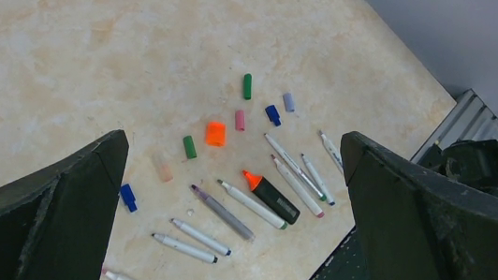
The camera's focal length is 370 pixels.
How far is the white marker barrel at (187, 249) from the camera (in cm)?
44.4
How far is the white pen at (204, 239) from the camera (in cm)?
45.3
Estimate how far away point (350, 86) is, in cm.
66.7
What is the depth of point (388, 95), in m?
0.69
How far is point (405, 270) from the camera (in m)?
0.09
